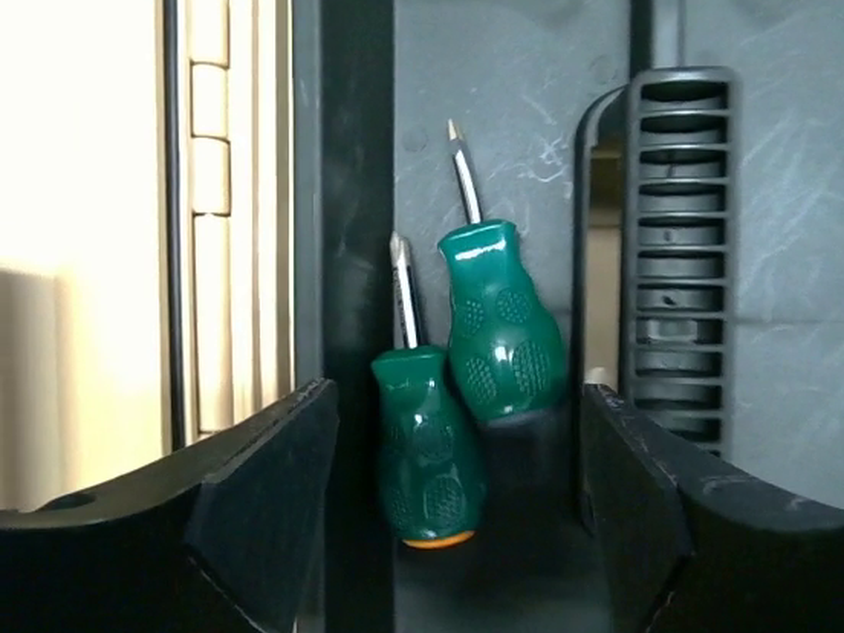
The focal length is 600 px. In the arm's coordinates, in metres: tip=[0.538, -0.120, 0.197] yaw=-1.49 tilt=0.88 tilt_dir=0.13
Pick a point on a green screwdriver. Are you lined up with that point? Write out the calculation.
Green screwdriver: at (430, 468)
Spot straight below the gripper: (465, 385)
Offset right in the image ≈ -0.010 m
Offset up in the image ≈ -0.024 m
Image right, in the arm's axes = (cos(yaw), sin(yaw)) = (cos(-1.49), sin(-1.49)) = (0.081, -0.997)
Image up, in the arm's axes = (-sin(yaw), cos(yaw)) = (0.997, 0.081)
Move = offset right * image right + offset up * image up = -0.010 * (0.081, -0.997) + (-0.024) * (0.997, 0.081) = (-0.025, 0.008) m
New position = tip + move = (0.538, -0.120) + (-0.025, 0.008) = (0.513, -0.112) m
Length of the move = sqrt((-0.025)^2 + 0.008^2) = 0.026 m
Lined up (within 0.02 m)? 0.026 >= 0.02, so no
